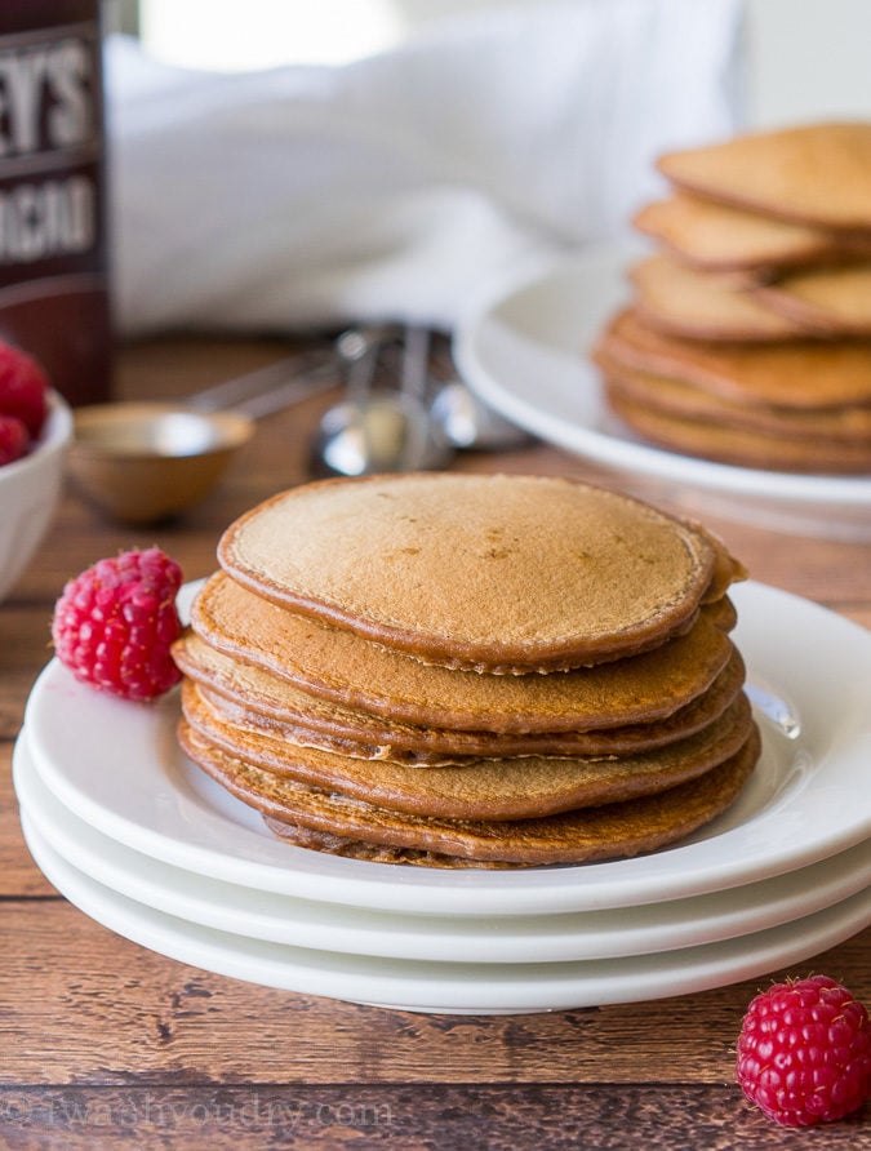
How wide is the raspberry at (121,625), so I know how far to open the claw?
0.022 m

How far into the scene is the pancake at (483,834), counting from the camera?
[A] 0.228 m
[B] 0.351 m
[B] 0.351 m

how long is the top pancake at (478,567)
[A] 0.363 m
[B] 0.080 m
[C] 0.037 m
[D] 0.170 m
[B] 0.080 m

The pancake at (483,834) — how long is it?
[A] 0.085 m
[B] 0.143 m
[A] 0.085 m

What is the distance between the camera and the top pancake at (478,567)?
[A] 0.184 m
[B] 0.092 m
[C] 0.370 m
[C] 0.370 m

